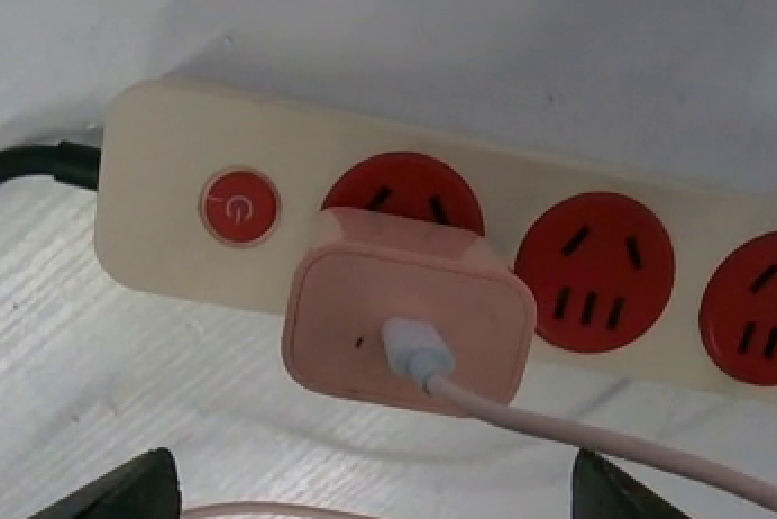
From the camera's view, is the claim 'the cream power strip at x=661, y=281 is not left of the beige power strip at x=216, y=176' mistaken? Format: JSON
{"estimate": "no"}

Turn the image a quarter turn counterclockwise. Which of the beige power strip at x=216, y=176 or the pink plug would then be further right? Format: JSON
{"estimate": "the pink plug"}

Suppose something hits the pink plug on the side next to the cream power strip at x=661, y=281. Does the pink plug move right or left in the image? Format: JSON
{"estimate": "left"}

Is pulling the beige power strip at x=216, y=176 to the right in the photo a way to move it away from the pink plug? Format: JSON
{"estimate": "no"}

Were the photo printed and hung upside down on a wall, which of the pink plug or the beige power strip at x=216, y=176 would be seen nearer the ceiling? Format: JSON
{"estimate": "the pink plug"}

